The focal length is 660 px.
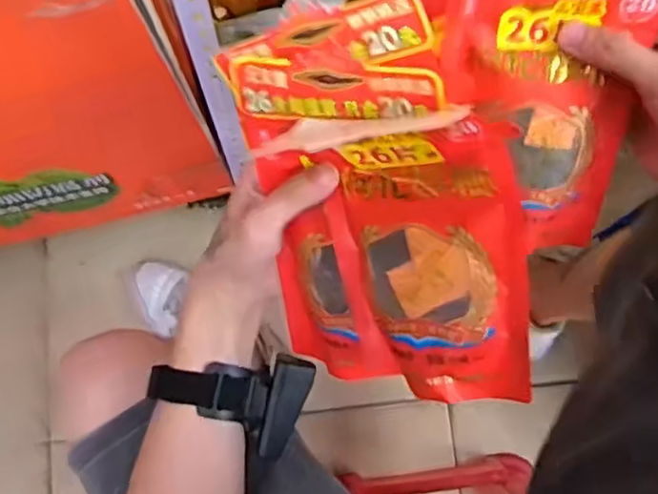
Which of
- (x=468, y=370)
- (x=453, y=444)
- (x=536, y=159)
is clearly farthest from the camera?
(x=453, y=444)

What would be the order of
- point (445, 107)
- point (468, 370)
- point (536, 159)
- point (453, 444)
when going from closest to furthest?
point (445, 107) < point (468, 370) < point (536, 159) < point (453, 444)

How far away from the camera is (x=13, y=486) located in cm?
109.9

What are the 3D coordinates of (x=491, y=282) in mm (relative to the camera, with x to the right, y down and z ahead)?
(86, 19, 350)

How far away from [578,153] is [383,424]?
27.60 inches

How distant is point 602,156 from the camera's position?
0.43 meters

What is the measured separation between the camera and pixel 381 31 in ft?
1.09

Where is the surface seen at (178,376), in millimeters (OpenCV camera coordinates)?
(-96, 83, 423)

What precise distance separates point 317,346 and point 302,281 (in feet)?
0.15

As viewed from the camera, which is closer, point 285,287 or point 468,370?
point 468,370

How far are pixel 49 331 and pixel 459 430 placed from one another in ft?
2.16

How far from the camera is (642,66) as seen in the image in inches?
14.32

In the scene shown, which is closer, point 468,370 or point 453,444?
point 468,370

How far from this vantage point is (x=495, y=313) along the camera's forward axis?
13.95 inches

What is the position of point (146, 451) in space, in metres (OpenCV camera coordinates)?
(-0.116, 0.130, 0.419)

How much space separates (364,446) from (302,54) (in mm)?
796

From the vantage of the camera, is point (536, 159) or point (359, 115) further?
point (536, 159)

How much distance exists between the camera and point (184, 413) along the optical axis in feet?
1.37

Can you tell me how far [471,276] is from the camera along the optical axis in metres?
0.35

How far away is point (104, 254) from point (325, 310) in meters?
0.72

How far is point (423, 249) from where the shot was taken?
362 mm

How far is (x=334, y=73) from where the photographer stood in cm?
33.5

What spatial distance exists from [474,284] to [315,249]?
0.11 meters
